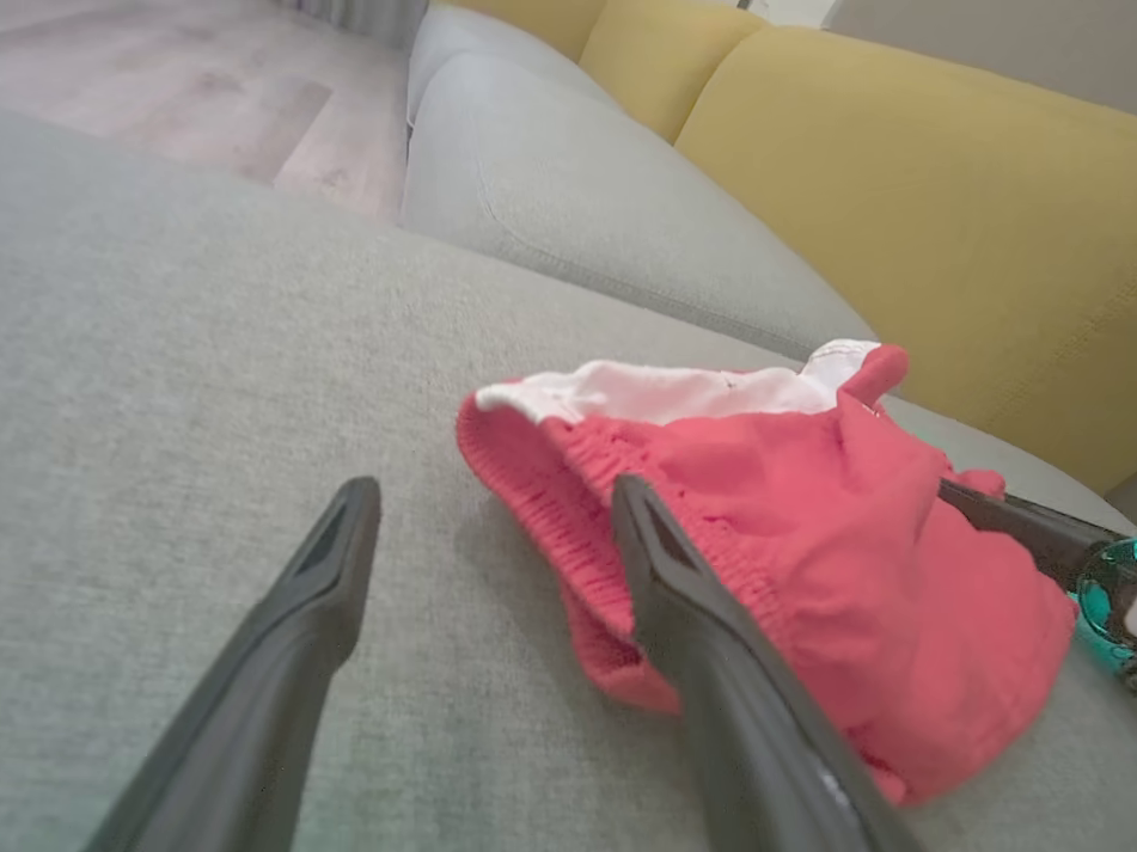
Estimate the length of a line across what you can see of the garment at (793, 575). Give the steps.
True size: about 13.4 cm
Opposite edges: (674, 369), (923, 798)
Size in the image = sqrt((923 - 674)^2 + (798 - 369)^2) = 496 px
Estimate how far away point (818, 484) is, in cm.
16.8
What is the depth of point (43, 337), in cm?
15.7
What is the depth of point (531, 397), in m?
0.144
